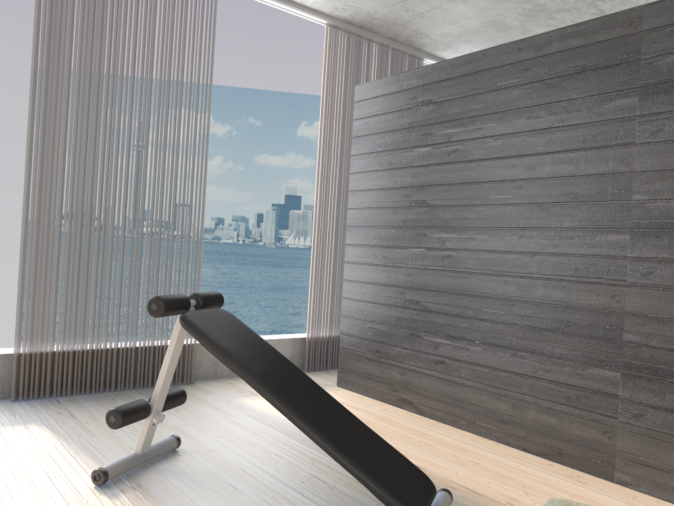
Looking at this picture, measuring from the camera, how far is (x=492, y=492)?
7.95 ft

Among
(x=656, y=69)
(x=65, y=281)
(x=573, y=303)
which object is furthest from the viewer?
(x=65, y=281)

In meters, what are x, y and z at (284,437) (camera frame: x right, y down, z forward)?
(-0.27, 0.94, 2.96)

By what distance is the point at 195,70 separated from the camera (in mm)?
3879

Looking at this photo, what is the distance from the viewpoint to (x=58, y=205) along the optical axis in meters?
3.39

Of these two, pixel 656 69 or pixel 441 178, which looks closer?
pixel 656 69

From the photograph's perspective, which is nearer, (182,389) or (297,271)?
(182,389)

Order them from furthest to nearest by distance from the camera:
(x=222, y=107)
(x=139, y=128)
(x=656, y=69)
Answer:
1. (x=222, y=107)
2. (x=139, y=128)
3. (x=656, y=69)

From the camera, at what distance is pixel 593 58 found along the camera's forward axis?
2779 millimetres

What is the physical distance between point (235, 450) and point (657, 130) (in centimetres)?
238

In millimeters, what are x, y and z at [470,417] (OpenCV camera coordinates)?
(740, 911, 3239)

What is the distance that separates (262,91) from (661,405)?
32480 mm

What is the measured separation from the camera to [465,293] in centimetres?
331

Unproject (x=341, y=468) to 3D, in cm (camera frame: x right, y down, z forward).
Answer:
(2, 95, 259)

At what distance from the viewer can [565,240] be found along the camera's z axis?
2849 mm

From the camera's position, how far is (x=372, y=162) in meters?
3.97

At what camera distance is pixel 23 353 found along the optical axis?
3.30 meters

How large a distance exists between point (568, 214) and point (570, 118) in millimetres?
471

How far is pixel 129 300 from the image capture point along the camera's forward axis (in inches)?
145

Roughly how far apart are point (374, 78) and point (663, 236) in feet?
9.68

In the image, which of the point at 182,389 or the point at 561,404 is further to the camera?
the point at 561,404

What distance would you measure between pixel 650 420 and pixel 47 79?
3563mm

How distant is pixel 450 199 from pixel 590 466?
5.14 feet
